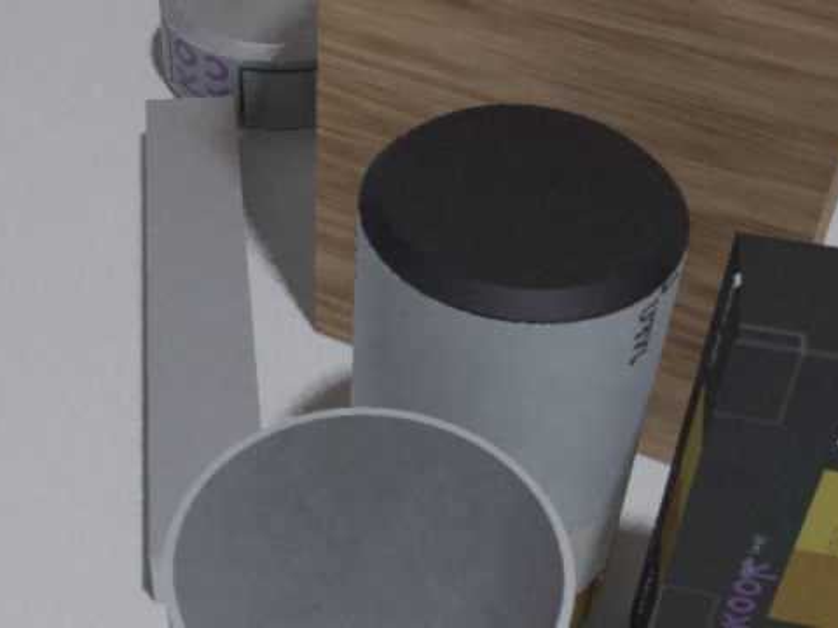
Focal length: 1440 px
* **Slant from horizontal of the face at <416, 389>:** 90°
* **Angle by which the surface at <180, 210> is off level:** 0°
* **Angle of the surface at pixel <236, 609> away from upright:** 4°
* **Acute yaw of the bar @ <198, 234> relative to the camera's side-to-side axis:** 82°
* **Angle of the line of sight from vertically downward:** 46°
